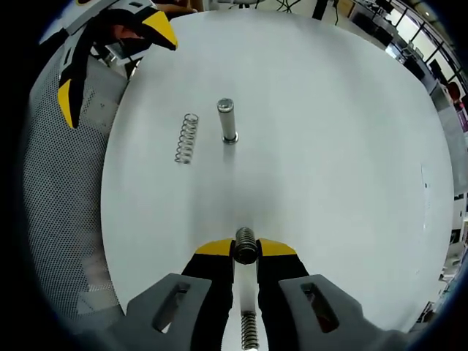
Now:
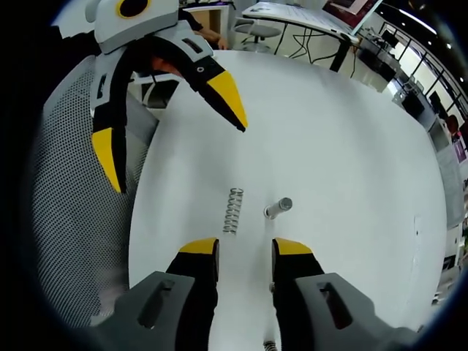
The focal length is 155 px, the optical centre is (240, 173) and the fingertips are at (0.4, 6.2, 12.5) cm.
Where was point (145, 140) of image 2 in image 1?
[117, 100]
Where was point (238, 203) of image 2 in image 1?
[192, 131]
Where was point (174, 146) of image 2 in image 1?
[140, 98]
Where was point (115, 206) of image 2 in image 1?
[89, 164]
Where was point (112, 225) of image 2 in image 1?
[86, 183]
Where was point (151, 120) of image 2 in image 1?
[123, 83]
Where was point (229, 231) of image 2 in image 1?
[183, 161]
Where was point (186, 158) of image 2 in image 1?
[151, 106]
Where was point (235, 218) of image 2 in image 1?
[189, 146]
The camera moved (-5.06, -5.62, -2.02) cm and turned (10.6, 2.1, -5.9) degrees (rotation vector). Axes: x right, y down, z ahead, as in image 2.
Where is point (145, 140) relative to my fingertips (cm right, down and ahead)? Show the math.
In image 1: (117, 100)
Lens distortion: too large to triangulate
Depth by eye ≈ 20.8 cm
Right of the camera ≈ -14.8 cm
Down from the camera ≈ -5.1 cm
From the fingertips = (right, down, depth) - fingertips = (-14.8, -5.1, 20.8) - (0.4, 6.2, 12.5) = (-15.2, -11.3, 8.3) cm
Between the fingers? no
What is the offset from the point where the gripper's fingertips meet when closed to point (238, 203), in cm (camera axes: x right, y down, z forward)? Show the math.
In image 1: (192, 131)
Lens distortion: small
Corrected for the turn = (192, 131) rotated by (-10.6, -2.1, 5.9) degrees = (191, 155)
Shift in y = 155 - 203 = -48 px
Pixels from centre = 155 - 173 = -18 px
Depth = (focal length · move down - pixels from centre · move ahead) / shift = (155 · (-5.62) - (-18) · (-2.02)) / (-48) = (-871.1 - 36.36) / (-48) = -907.46 / (-48) = 18.9 cm
Right of the camera ≈ -0.3 cm
Down from the camera ≈ 3.8 cm
From the fingertips = (right, down, depth) - fingertips = (-0.3, 3.8, 18.9) - (0.4, 6.2, 12.5) = (-0.7, -2.4, 6.4) cm
Between the fingers? no
